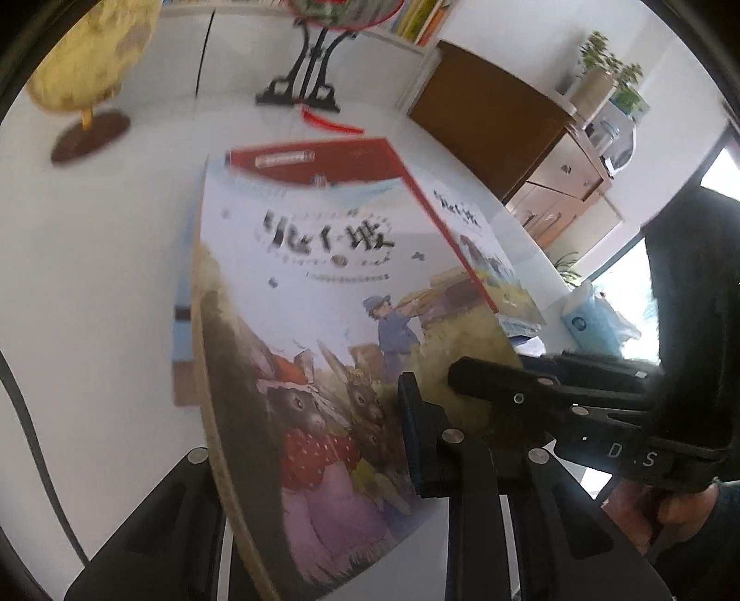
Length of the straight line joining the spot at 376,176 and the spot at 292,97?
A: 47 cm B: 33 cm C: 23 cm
B

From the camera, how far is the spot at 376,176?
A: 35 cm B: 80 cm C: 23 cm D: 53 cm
C

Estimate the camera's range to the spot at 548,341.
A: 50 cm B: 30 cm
B

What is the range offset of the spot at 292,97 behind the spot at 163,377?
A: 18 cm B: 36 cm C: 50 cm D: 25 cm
D

